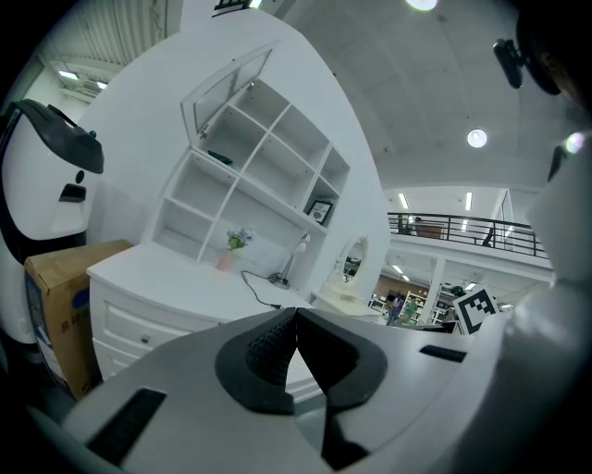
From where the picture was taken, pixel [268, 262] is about 105 centimetres away.
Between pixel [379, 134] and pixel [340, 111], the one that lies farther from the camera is pixel [379, 134].
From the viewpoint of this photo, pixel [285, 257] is 113 centimetres away.
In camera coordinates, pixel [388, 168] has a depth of 409 centimetres.
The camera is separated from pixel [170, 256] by 53 centimetres.
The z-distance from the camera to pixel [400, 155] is 371 centimetres.
